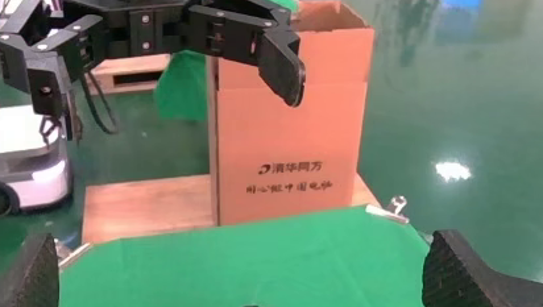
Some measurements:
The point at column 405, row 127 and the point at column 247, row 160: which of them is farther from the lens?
the point at column 405, row 127
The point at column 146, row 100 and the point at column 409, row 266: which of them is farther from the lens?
the point at column 146, row 100
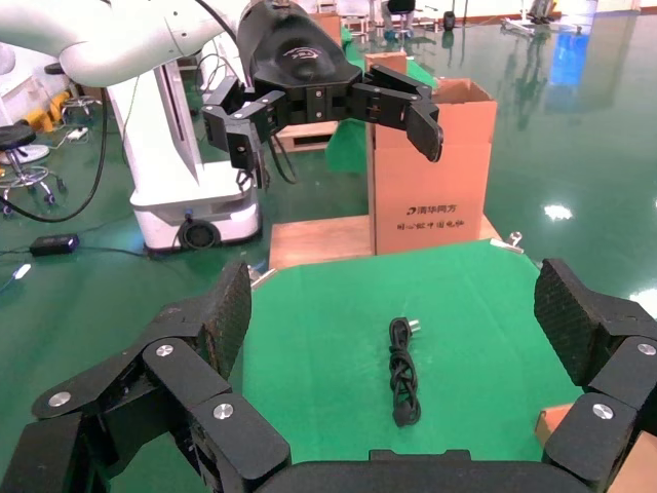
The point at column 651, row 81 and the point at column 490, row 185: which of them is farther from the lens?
the point at column 651, row 81
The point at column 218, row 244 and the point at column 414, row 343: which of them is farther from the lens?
the point at column 218, row 244
